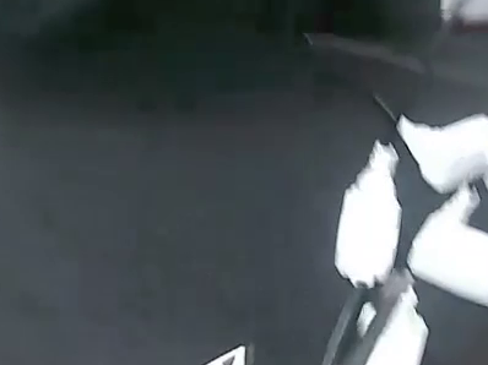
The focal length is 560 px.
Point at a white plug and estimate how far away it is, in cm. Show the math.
Position in the image: (369, 224)
Endpoints: (341, 210), (400, 219)
Size in the image = √((400 - 341)² + (219 - 210)²) = 60 px
Real size ≈ 3.1 cm
Depth = focal length · real size / size in the image = 560 · 3.1 / 60 = 28.9 cm
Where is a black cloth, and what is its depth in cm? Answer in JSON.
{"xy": [120, 207], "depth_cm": 32.6}
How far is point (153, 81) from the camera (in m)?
0.40
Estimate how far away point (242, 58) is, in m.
0.41
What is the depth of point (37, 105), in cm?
38.1
